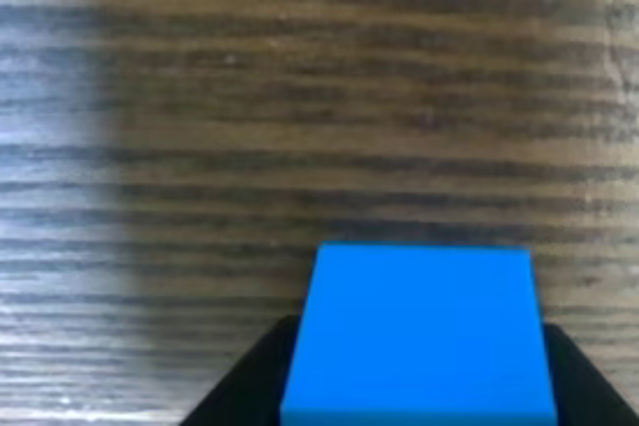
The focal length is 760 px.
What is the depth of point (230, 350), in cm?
9.9
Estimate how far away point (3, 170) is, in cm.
8.8
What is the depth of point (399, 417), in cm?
6.9
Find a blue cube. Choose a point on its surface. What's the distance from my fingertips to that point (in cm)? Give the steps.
Where the fingertips would meet: pixel (418, 361), depth ~ 9.9 cm
Blue cube: pixel (415, 408), depth ~ 6.9 cm
Ahead = object depth - fingertip depth = 6.9 - 9.9 = -3.0 cm
Right of the fingertips ~ 0.0 cm
Down from the fingertips ~ -0.5 cm
Total distance = sqrt(ahead**2 + right**2 + down**2) = sqrt((-3.0)**2 + 0.0**2 + (-0.5)**2) = 3.0 cm
